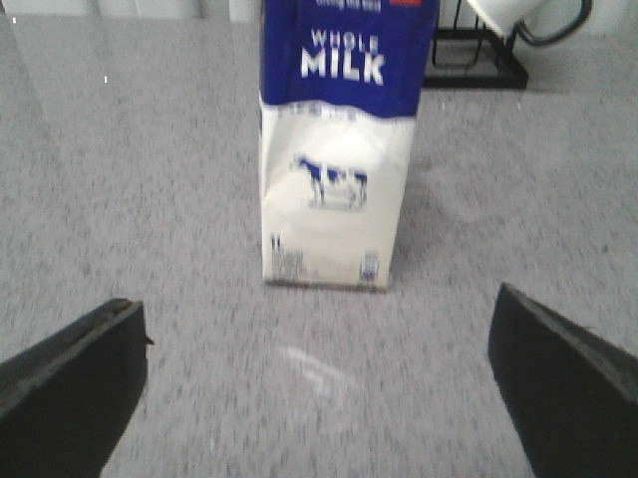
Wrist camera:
**Question:** Distance of the spot at <159, 204> from the lens, in centimetres?
**Answer:** 35.0

**Question:** In this image, is the spot at <449, 113> over 100 cm away from the camera?
**Answer:** nope

**Question:** Could you estimate how far the spot at <69, 80> is from the camera, in centimetres?
**Answer:** 50.0

**Question:** Please compare the spot at <159, 79> and the spot at <534, 259> and say which is nearer to the camera.
**Answer:** spot at <534, 259>

**Question:** What is the depth value of the spot at <151, 178>, in centimetres?
**Answer:** 37.4

